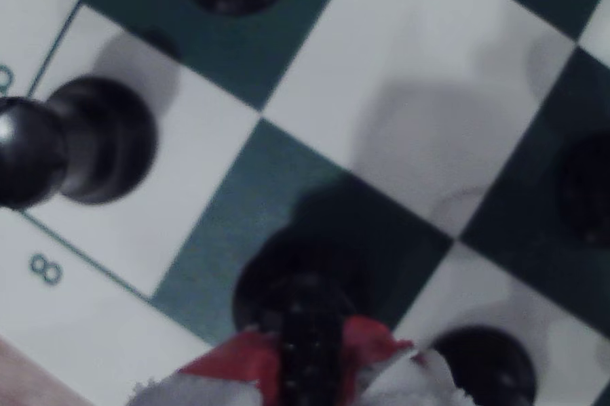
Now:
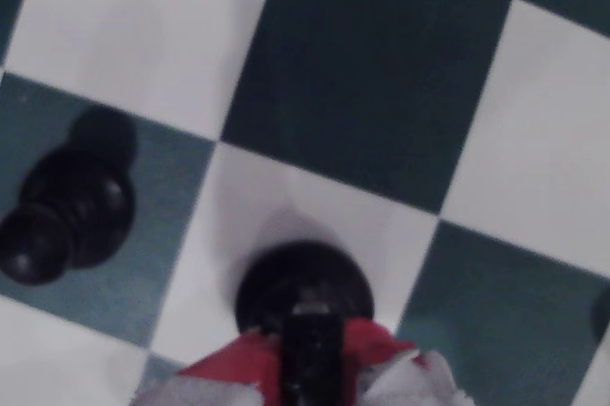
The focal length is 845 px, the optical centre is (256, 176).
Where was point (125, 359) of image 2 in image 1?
[551, 47]
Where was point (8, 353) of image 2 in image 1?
[424, 15]
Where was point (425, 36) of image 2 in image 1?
out of view
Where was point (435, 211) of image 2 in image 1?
out of view
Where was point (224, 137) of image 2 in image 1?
out of view
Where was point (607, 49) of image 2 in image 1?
out of view
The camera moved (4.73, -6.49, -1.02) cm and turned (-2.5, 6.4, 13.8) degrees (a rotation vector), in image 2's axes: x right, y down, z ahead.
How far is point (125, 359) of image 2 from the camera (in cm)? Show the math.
Match in image 1: (551, 47)
Lens distortion: too large to triangulate
Depth by eye: about 13.6 cm
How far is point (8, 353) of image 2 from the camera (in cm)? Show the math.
Match in image 1: (424, 15)
Lens distortion: too large to triangulate
Depth by eye: about 13.7 cm
